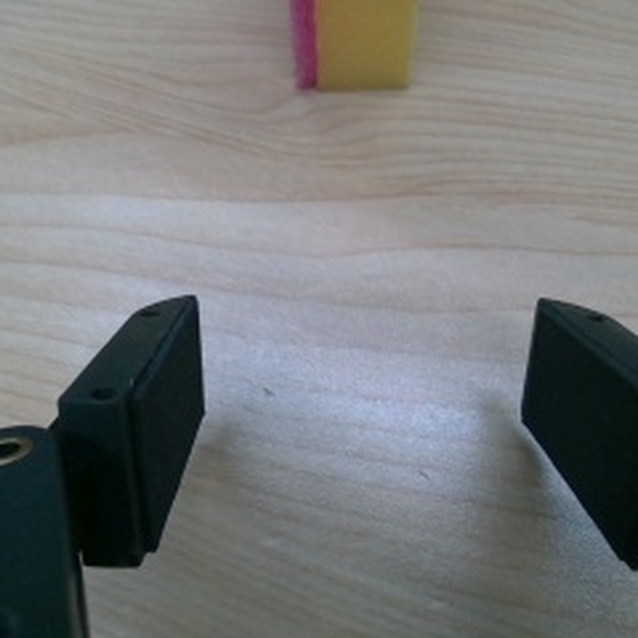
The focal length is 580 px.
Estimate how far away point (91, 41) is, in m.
0.173
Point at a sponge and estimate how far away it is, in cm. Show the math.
Pixel: (352, 33)
Opposite edges: (296, 45), (410, 45)
Apparent size = 410 − 296 = 114 px
Real size ≈ 2.9 cm
Distance = focal length × real size ÷ apparent size = 580 × 2.9 ÷ 114 = 14.8 cm
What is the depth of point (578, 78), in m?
0.160
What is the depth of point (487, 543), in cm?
10.0
